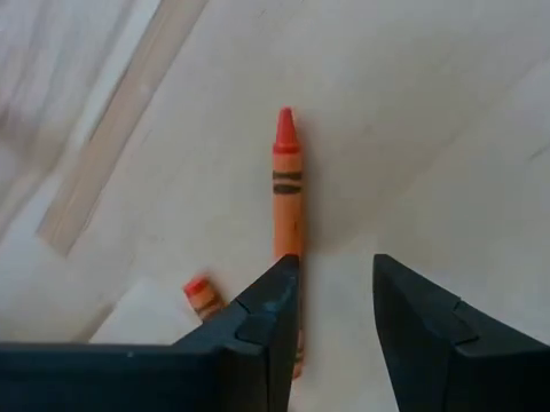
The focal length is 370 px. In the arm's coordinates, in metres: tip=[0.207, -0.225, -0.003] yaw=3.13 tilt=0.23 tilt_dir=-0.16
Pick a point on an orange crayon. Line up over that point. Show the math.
Orange crayon: at (285, 196)
Where the gripper would land: (345, 258)
Gap right in the picture: about -0.017 m
Gap up in the picture: about 0.022 m
Picture right, in the arm's axes = (cos(yaw), sin(yaw)) = (cos(3.13), sin(3.13)) = (-1.000, 0.012)
Picture up, in the arm's axes = (-sin(yaw), cos(yaw)) = (-0.012, -1.000)
Move = gap right * picture right + gap up * picture up = -0.017 * (-1.000, 0.012) + 0.022 * (-0.012, -1.000) = (0.017, -0.022) m
Target = tip + move = (0.207, -0.225) + (0.017, -0.022) = (0.224, -0.247) m
Length of the move = sqrt(0.017^2 + (-0.022)^2) = 0.028 m
Already lined up (within 0.02 m)? 0.028 >= 0.02, so no
